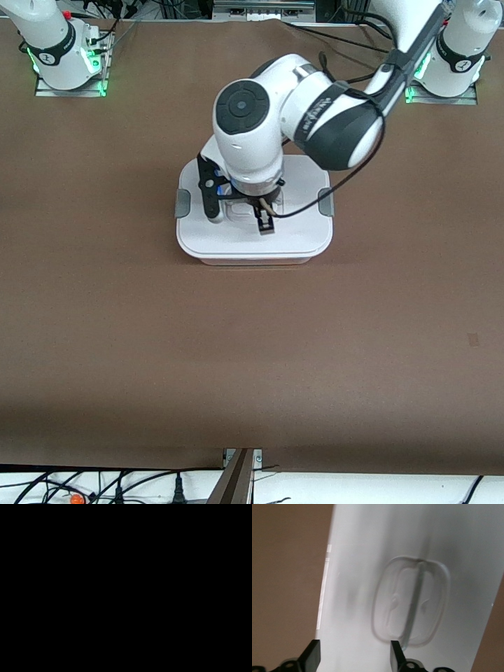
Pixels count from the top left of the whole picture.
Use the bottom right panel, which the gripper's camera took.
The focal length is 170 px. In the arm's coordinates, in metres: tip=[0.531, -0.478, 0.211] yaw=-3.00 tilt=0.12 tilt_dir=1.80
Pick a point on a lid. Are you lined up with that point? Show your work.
Lid: at (369, 543)
Going straight down, the gripper lands at: (358, 619)
Error right in the picture ≈ 0.018 m
Error up in the picture ≈ 0.102 m
Picture right, in the arm's axes = (cos(yaw), sin(yaw)) = (cos(-3.00), sin(-3.00)) = (-0.990, -0.141)
Picture up, in the arm's axes = (-sin(yaw), cos(yaw)) = (0.141, -0.990)
Move = error right × picture right + error up × picture up = 0.018 × (-0.990, -0.141) + 0.102 × (0.141, -0.990) = (-0.003, -0.104) m
New position = tip + move = (0.531, -0.478) + (-0.003, -0.104) = (0.528, -0.582) m
Length of the move = √((-0.003)² + (-0.104)²) = 0.104 m
Lined up (within 0.02 m)? 0.104 ≥ 0.02, so no
